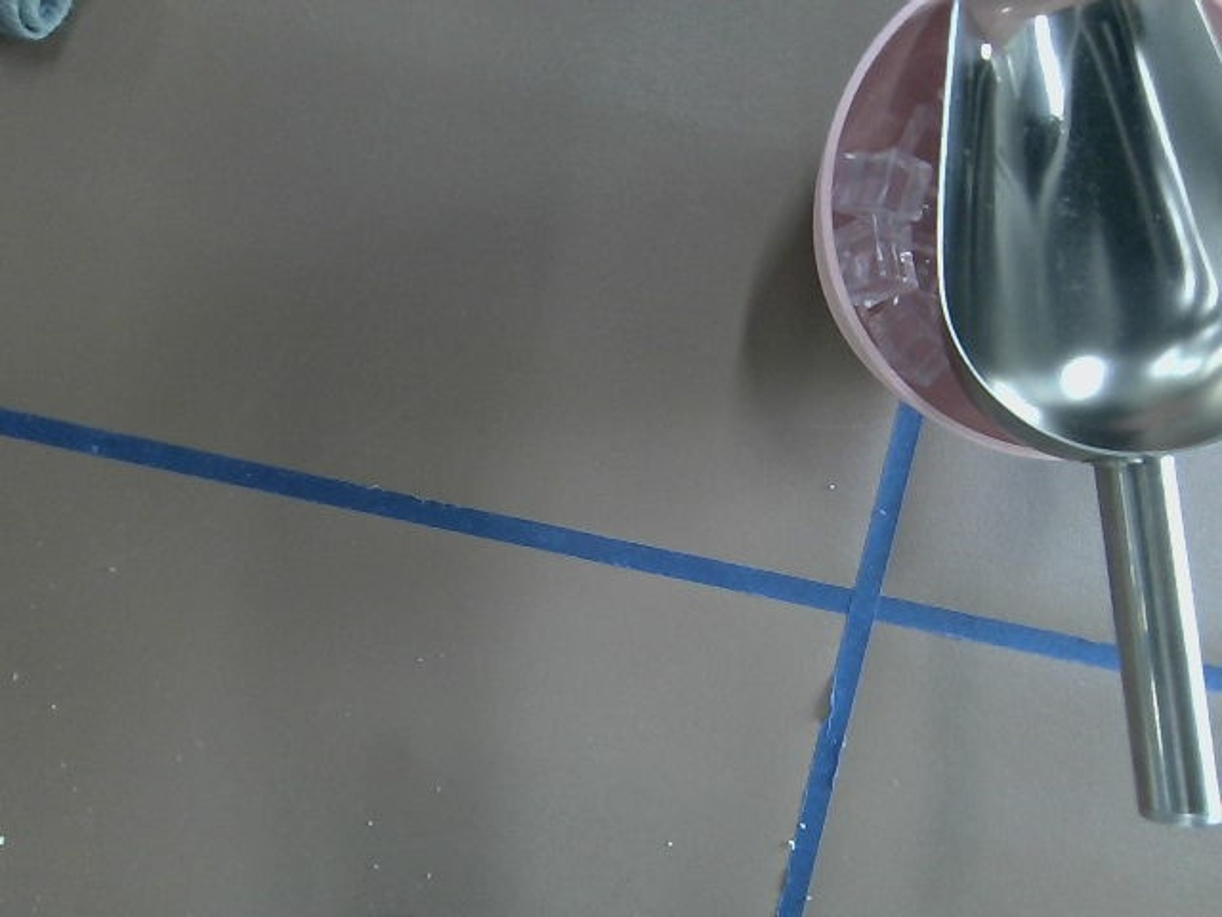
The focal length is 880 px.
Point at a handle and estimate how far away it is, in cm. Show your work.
Position in the image: (1138, 491)
Opposite edges: (1132, 460), (1182, 823)
Size in pixels = √((1182 - 1132)² + (823 - 460)²) = 366 px
True size ≈ 9.3 cm
Distance = focal length × true size / size in pixels = 880 × 9.3 / 366 = 22.4 cm
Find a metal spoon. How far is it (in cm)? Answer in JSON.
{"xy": [1079, 237], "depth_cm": 25.2}
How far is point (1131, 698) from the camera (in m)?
0.23
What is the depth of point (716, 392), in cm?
32.7
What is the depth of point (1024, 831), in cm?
34.2
